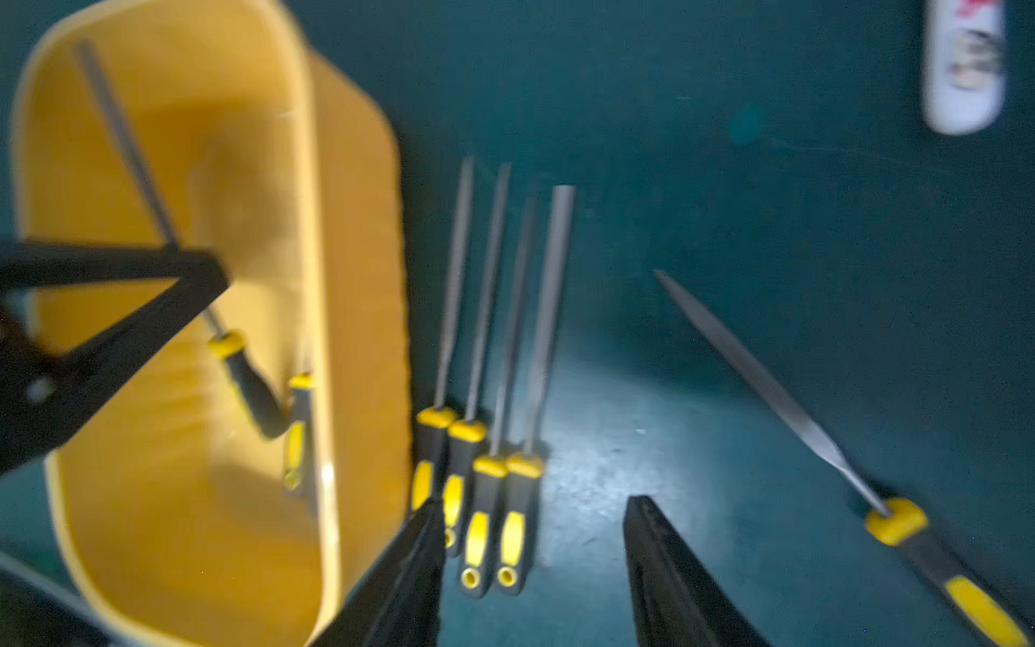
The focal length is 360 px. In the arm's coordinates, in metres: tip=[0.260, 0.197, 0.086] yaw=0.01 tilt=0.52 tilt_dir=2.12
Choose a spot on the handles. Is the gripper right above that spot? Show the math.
Handles: at (481, 537)
Where the gripper would land: (567, 433)
Error right in the picture ~ -0.038 m
Error up in the picture ~ -0.048 m
Picture right, in the arm's axes = (cos(yaw), sin(yaw)) = (cos(0.01), sin(0.01)) = (1.000, 0.010)
Picture up, in the arm's axes = (-sin(yaw), cos(yaw)) = (-0.010, 1.000)
Move = error right * picture right + error up * picture up = -0.038 * (1.000, 0.010) + (-0.048) * (-0.010, 1.000) = (-0.038, -0.048) m
Target = tip + move = (0.260, 0.197) + (-0.038, -0.048) = (0.222, 0.149) m
Distance to move = sqrt((-0.038)**2 + (-0.048)**2) = 0.061 m
Lined up (within 0.02 m)? 0.061 >= 0.02, so no
